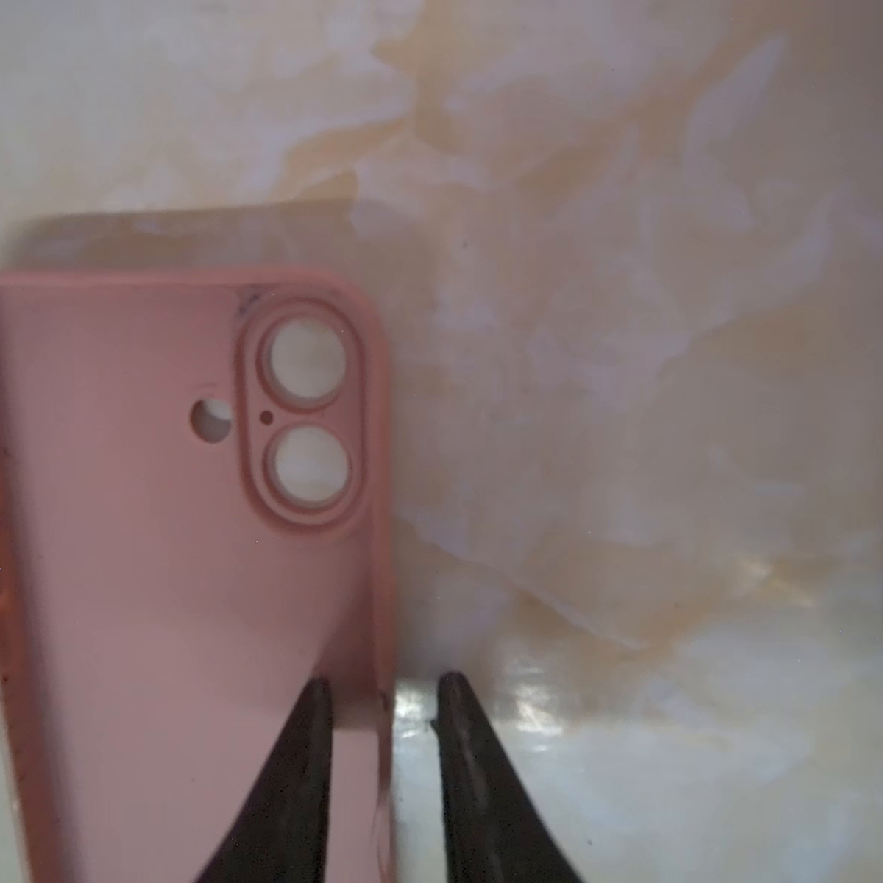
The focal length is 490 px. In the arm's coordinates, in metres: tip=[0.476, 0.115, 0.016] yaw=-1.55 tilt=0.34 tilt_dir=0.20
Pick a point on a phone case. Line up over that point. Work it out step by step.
Phone case: pixel (175, 590)
Spot straight below the gripper: (388, 707)
Error right in the picture ≈ -0.041 m
Error up in the picture ≈ 0.021 m
Picture right, in the arm's axes = (cos(yaw), sin(yaw)) = (cos(-1.55), sin(-1.55)) = (0.021, -1.000)
Picture up, in the arm's axes = (-sin(yaw), cos(yaw)) = (1.000, 0.021)
Move = error right × picture right + error up × picture up = -0.041 × (0.021, -1.000) + 0.021 × (1.000, 0.021) = (0.020, 0.041) m
Goal = tip + move = (0.476, 0.115) + (0.020, 0.041) = (0.496, 0.156) m
Distance to move = √(0.020² + 0.041²) = 0.046 m
Already lined up (within 0.02 m)? 0.046 ≥ 0.02, so no
